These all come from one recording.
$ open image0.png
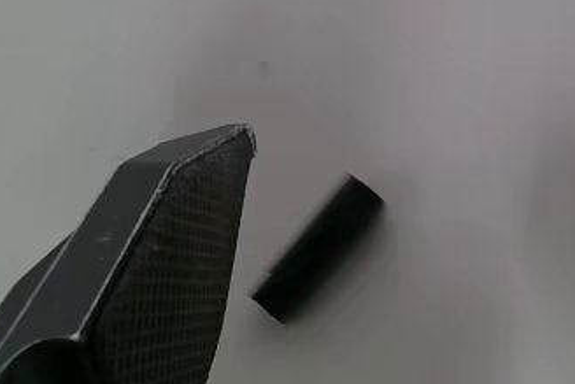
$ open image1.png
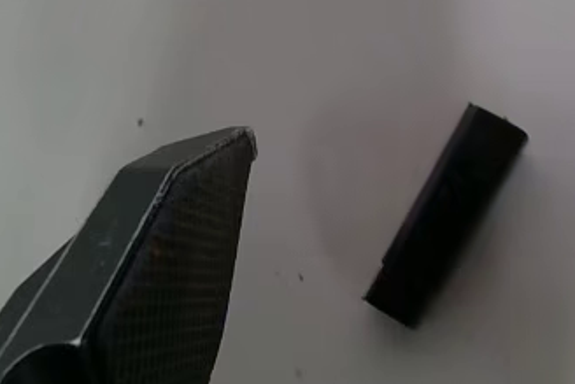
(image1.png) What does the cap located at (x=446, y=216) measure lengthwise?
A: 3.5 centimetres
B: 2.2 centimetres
A
